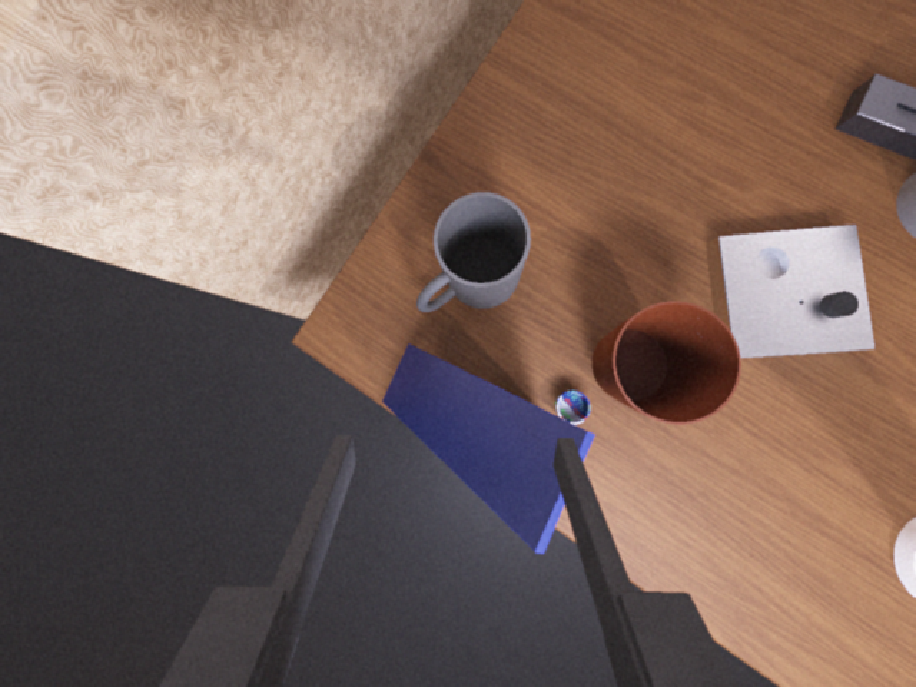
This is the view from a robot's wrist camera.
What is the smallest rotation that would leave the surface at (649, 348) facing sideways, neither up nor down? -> Roughly 89 deg.
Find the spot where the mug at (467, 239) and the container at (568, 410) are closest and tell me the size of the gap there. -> Roughly 0.109 metres.
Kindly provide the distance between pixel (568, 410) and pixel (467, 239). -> Roughly 0.201 metres.
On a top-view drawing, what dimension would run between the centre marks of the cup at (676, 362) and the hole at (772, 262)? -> Roughly 0.158 metres.
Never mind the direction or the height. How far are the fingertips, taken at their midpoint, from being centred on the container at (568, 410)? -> Roughly 0.095 metres.
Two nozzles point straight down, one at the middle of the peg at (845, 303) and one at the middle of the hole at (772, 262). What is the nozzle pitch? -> Roughly 0.066 metres.
